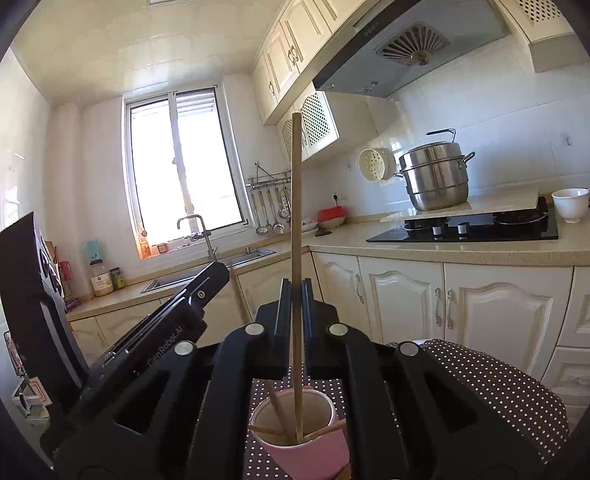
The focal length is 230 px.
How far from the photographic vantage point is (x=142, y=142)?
57.51 inches

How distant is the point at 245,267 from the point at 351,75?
105.5cm

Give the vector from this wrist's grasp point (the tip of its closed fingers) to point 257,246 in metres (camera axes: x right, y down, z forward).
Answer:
(-0.289, 0.101, 1.567)

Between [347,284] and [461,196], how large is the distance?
63.5cm

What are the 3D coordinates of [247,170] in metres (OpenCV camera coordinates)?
(-0.378, -0.446, 1.720)

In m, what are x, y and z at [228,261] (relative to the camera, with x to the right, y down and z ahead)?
(-0.429, 0.219, 1.405)

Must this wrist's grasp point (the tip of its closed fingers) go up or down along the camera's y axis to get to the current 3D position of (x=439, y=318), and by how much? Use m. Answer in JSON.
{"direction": "down", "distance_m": 0.250}

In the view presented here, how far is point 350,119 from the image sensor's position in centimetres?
120.6

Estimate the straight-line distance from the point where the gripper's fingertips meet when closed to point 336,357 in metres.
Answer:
0.063

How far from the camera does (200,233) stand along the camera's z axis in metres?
1.391

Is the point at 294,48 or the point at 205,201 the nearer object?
the point at 294,48

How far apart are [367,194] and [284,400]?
153.1cm

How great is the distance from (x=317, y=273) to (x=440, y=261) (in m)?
0.800

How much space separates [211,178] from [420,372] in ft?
6.102

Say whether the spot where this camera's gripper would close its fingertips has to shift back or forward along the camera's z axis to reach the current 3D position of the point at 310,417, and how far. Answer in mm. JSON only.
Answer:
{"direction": "forward", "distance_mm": 39}

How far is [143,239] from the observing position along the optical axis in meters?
1.392

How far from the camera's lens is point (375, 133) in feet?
4.212

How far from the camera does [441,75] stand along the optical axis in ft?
2.457

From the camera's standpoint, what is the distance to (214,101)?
173.1 cm

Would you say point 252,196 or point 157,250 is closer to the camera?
point 157,250

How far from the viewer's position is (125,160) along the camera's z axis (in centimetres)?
133.6

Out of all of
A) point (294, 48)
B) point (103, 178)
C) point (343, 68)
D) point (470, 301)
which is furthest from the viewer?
point (103, 178)

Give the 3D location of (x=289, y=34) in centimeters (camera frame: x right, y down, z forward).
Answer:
(-3.6, -121.1, 104.4)

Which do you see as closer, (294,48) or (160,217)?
(294,48)

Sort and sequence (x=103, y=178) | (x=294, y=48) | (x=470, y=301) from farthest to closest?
(x=103, y=178), (x=294, y=48), (x=470, y=301)

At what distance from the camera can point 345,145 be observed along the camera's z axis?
1.369m

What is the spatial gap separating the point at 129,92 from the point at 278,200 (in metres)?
1.654
